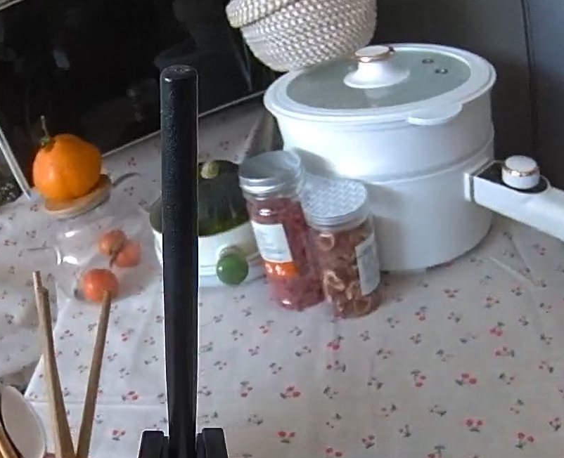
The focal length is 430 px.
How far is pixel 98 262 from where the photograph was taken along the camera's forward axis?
23.78 inches

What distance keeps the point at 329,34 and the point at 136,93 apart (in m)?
0.28

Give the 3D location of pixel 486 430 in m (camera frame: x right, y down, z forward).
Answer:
(0.164, 0.147, 0.357)

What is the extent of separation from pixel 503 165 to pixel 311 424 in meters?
0.28

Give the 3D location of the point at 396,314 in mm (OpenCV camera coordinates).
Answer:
(111, 78, 486)

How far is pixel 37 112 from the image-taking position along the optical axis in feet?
1.99

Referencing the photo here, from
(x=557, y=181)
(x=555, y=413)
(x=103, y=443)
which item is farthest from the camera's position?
(x=557, y=181)

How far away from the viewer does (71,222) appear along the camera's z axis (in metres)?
0.56

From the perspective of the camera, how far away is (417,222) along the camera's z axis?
0.48 meters

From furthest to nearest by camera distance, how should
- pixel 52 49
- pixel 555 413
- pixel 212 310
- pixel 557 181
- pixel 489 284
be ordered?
pixel 557 181 → pixel 52 49 → pixel 212 310 → pixel 489 284 → pixel 555 413

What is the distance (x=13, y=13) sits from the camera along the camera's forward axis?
0.54 m

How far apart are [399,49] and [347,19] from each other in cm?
8.1

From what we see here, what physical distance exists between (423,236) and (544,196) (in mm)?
128

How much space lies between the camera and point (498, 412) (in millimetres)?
370

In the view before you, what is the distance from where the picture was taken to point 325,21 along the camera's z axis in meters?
0.53

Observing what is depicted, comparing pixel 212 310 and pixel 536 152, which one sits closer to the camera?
pixel 212 310

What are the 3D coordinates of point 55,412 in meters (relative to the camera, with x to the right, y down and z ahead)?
(-0.124, 0.101, 0.256)

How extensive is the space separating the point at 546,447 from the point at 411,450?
10.8 cm

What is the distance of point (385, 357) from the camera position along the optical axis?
1.461 ft

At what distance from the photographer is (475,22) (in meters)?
0.66

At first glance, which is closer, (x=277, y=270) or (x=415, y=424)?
(x=415, y=424)

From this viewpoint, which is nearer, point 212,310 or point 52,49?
point 212,310

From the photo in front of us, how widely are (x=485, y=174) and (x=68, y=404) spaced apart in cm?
45.6
